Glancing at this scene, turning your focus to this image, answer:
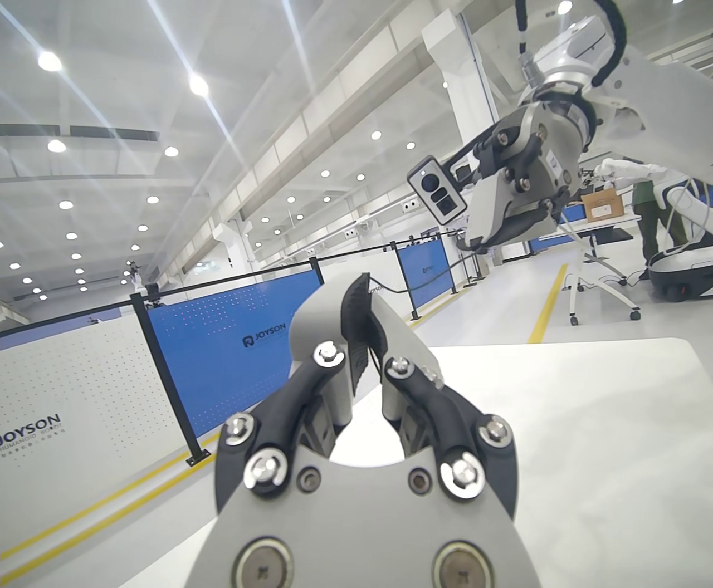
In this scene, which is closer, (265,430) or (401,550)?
(401,550)

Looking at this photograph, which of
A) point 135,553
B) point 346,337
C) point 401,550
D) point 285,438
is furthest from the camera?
point 135,553

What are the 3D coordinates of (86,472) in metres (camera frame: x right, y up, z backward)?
(-1.556, -1.001, -1.353)

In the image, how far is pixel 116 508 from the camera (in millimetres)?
1452

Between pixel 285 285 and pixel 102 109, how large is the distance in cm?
429.5

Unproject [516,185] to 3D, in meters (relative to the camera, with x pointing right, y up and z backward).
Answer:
(0.128, 0.091, -0.217)

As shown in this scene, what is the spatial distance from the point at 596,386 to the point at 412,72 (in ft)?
19.140

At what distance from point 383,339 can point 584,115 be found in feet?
1.049

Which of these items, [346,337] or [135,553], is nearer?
[346,337]

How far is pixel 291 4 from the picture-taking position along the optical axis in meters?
3.314

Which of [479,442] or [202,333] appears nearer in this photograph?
[479,442]

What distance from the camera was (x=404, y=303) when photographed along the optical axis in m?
3.702

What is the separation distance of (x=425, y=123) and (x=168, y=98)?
489.6cm

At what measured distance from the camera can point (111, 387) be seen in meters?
1.465

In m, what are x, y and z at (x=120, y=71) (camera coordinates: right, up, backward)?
(-3.206, 2.959, -3.175)

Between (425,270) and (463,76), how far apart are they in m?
3.243

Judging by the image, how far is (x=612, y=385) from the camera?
1.238 feet

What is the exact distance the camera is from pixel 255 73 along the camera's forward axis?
14.019ft

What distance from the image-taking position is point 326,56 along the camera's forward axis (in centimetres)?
428.3

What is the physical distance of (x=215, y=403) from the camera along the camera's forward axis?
1.720m

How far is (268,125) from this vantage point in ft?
17.066

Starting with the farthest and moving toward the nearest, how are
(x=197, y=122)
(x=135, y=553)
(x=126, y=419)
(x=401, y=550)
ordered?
(x=197, y=122) → (x=126, y=419) → (x=135, y=553) → (x=401, y=550)

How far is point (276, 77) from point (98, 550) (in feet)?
19.835
